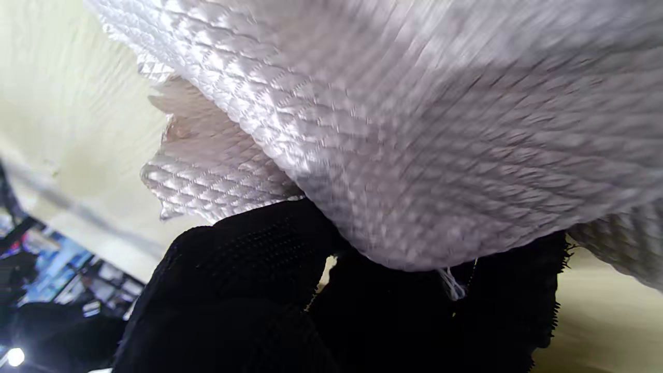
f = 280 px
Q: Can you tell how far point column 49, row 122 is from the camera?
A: 199 millimeters.
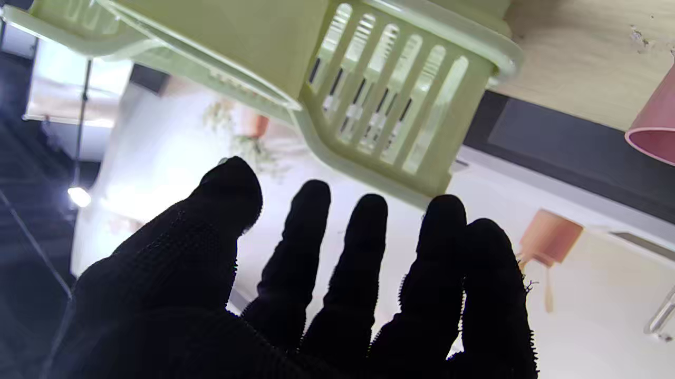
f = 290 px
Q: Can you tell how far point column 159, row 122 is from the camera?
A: 950 millimeters.
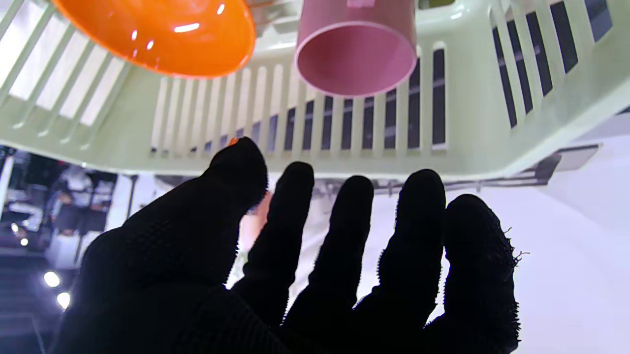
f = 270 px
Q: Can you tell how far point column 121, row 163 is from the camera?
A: 339 millimeters.
